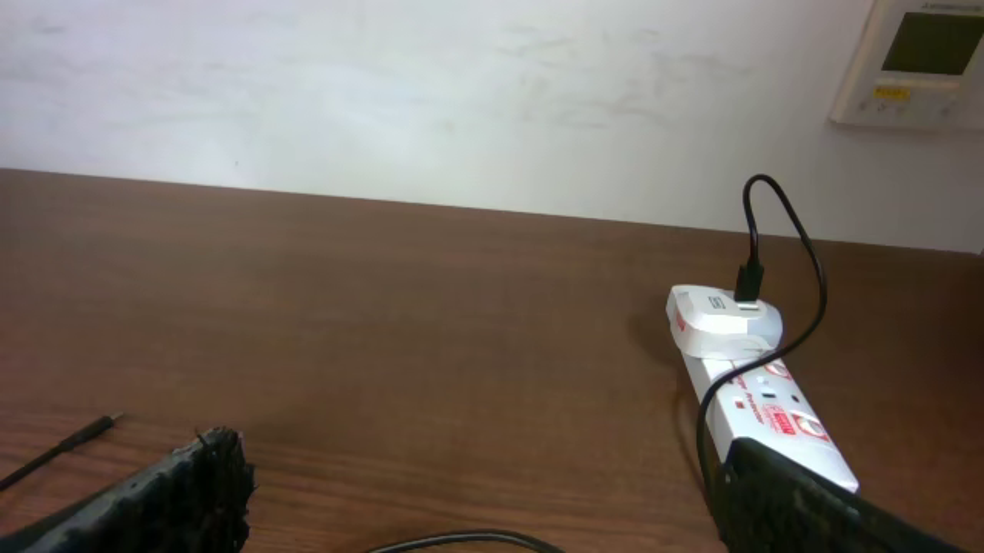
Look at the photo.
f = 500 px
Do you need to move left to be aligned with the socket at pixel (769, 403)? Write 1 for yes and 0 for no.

0

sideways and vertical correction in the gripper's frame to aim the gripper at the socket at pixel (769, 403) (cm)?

right: 17.9, down: 13.5

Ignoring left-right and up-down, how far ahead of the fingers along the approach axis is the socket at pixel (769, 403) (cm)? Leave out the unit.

18.4

